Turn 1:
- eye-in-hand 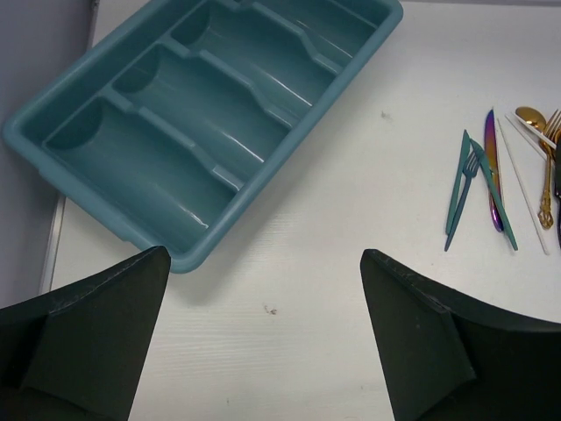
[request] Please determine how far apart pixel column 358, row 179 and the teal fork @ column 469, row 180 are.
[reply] 17.3 cm
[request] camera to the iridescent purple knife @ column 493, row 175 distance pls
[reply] 52.2 cm
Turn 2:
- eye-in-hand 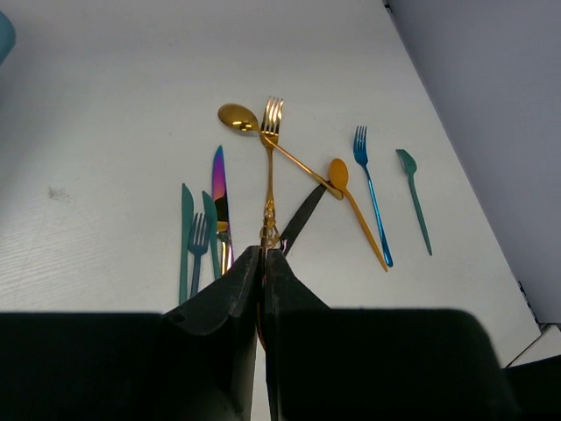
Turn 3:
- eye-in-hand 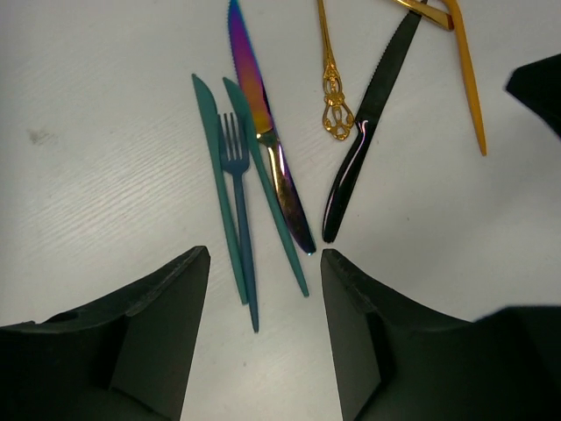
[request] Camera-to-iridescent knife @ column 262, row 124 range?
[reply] 27.3 cm
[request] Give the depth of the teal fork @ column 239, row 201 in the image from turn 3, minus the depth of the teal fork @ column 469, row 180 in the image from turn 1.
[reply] -24.6 cm
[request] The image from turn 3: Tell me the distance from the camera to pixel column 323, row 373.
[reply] 28.7 cm
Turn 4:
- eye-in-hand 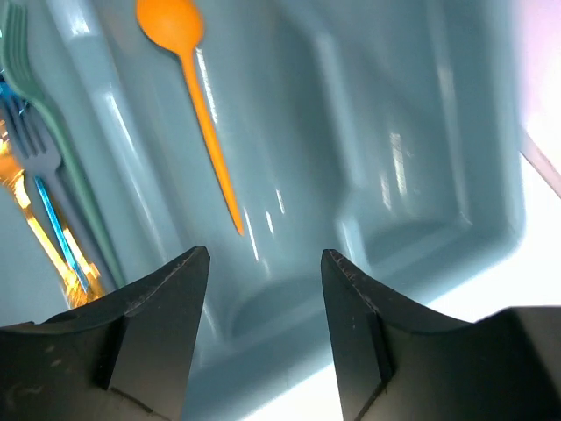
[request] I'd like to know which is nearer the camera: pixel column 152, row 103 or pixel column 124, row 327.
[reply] pixel column 124, row 327
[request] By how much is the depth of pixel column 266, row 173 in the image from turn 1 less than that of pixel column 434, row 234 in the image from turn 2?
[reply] 13.4 cm
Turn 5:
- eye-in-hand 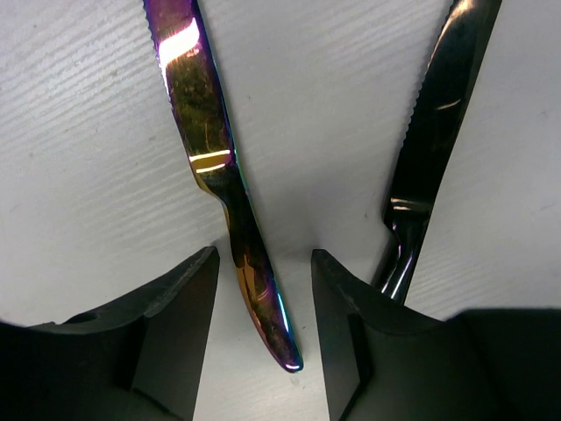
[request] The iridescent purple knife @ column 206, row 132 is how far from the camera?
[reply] 12.5 cm
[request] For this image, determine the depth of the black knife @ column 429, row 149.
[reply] 12.7 cm
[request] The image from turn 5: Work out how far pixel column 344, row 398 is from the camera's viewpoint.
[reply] 8.0 cm
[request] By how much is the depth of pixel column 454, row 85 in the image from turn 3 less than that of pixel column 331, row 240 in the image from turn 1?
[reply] 19.5 cm
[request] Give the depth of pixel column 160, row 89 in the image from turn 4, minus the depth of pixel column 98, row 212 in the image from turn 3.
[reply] -3.5 cm
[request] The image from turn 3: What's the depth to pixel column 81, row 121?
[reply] 26.6 cm
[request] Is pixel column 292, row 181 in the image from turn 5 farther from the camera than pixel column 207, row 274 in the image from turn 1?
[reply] no
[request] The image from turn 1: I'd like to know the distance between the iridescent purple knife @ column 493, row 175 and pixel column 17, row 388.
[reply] 60.3 cm
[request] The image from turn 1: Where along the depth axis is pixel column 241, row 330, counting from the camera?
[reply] 43.4 cm
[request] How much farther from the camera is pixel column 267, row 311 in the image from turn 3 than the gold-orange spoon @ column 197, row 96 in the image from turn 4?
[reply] 4.1 cm
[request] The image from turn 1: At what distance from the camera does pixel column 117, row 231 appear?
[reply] 37.2 cm
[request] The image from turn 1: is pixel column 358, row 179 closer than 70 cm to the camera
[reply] yes
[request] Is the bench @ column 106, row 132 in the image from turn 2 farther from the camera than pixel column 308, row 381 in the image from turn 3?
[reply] yes
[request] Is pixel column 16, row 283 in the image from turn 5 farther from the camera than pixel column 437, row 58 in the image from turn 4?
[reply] no
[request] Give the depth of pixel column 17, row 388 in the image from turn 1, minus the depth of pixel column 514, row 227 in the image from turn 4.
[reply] -19.9 cm
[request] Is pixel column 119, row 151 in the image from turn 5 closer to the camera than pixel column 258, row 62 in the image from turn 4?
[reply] yes
